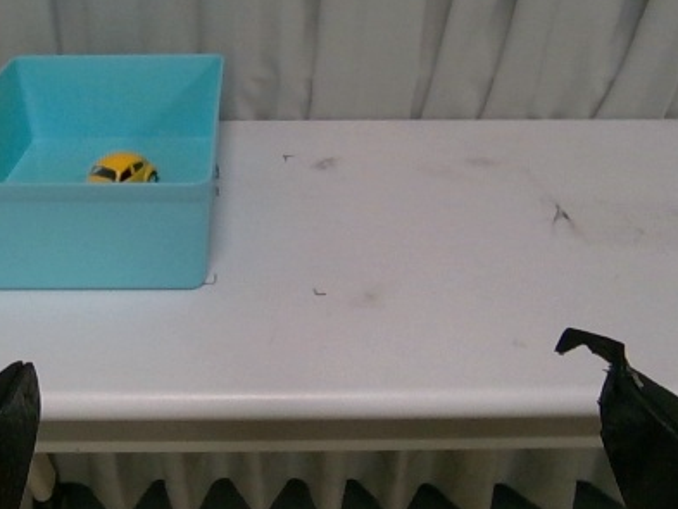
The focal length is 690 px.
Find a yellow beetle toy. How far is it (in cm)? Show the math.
Location: (125, 168)
Edges: (92, 167), (156, 167)
Apparent span = 156 - 92 = 64 px
Actual span ≈ 6.3 cm
Distance = focal length * actual span / apparent span = 690 * 6.3 / 64 = 67.9 cm
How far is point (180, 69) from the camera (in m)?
0.752
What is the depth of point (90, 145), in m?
0.786
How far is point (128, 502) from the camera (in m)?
0.969
